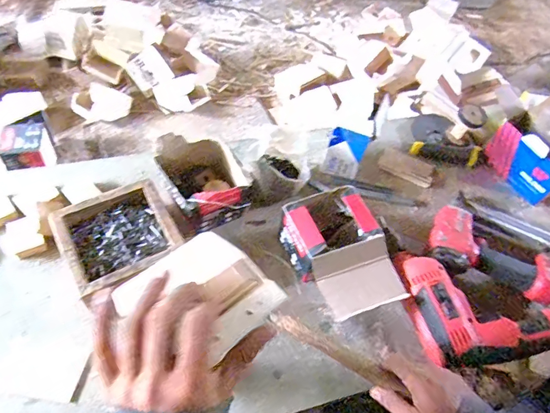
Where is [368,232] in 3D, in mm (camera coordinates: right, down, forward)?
(131, 36, 591)

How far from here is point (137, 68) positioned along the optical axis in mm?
1114

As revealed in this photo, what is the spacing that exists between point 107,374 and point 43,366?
0.31 meters

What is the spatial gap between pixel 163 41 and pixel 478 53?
2.908 ft

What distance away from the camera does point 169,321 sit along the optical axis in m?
0.29

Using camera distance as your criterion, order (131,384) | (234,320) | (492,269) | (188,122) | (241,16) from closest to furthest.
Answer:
(131,384)
(234,320)
(492,269)
(188,122)
(241,16)

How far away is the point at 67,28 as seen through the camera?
3.639 feet

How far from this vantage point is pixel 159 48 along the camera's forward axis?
3.933ft

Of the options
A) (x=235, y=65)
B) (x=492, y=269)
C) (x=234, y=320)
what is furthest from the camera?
(x=235, y=65)

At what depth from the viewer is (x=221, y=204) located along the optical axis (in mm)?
603

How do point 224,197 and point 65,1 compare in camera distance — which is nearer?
point 224,197

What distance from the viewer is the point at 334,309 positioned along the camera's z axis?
55.5 cm

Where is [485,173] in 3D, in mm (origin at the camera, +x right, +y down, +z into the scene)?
(381, -61, 762)

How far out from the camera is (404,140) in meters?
0.79

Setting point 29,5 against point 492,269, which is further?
point 29,5

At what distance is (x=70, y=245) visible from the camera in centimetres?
54.7

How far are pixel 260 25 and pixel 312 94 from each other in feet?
1.69

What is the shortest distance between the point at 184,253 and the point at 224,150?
0.31 meters

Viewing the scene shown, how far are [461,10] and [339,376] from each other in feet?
5.00

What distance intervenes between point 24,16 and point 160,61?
1.783 feet

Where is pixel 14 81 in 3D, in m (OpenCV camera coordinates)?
(-0.688, -0.329, 1.111)

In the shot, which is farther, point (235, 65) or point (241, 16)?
point (241, 16)

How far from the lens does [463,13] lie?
156.9cm
